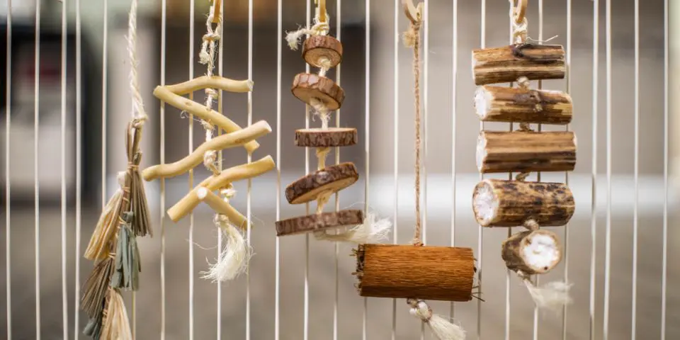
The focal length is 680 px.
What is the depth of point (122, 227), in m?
0.37
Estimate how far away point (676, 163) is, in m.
0.46
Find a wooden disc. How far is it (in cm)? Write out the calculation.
Pixel: (319, 222)
Edge pixels: (276, 228), (363, 215)
Apparent size = √((363 - 276)² + (228 - 215)²) = 88 px
Real size ≈ 4.6 cm
Distance = focal length × real size / apparent size = 680 × 4.6 / 88 = 35.5 cm
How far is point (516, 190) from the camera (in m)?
0.35
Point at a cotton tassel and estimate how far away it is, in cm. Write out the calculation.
Pixel: (361, 231)
Edge pixels: (316, 239), (391, 227)
Apparent size = √((391 - 316)² + (239 - 227)²) = 76 px
Real size ≈ 4.1 cm
Distance = focal length × real size / apparent size = 680 × 4.1 / 76 = 36.7 cm
